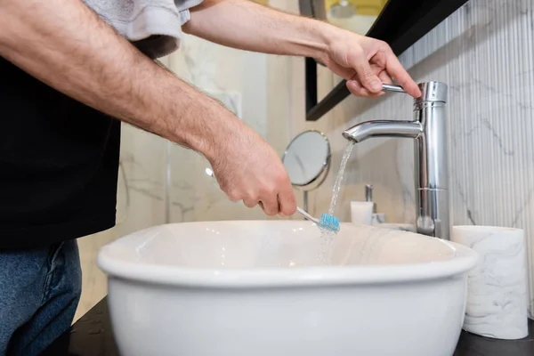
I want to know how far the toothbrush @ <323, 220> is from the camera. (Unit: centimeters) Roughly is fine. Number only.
72

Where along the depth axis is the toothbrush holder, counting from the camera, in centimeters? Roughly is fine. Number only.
61

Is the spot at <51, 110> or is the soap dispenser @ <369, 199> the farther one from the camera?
soap dispenser @ <369, 199>

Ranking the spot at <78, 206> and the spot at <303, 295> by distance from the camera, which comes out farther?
spot at <78, 206>

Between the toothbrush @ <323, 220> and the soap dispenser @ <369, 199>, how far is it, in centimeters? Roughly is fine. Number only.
28

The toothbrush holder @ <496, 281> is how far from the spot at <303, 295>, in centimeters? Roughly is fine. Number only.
27

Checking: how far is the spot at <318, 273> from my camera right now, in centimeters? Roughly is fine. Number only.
46

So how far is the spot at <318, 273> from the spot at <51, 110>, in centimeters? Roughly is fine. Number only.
39

